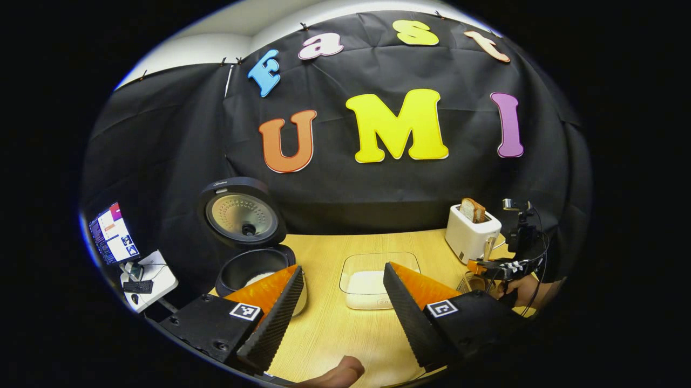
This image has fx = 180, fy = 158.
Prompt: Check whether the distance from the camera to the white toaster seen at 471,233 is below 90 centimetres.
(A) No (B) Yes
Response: (B)

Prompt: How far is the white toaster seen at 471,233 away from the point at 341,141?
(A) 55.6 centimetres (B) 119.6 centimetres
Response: (A)

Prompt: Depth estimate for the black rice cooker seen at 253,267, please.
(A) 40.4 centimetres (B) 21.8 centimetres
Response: (A)

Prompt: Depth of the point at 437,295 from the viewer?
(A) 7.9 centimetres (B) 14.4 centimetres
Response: (A)

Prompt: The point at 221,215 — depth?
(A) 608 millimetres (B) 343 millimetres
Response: (B)

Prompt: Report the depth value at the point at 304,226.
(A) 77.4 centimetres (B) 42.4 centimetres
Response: (A)

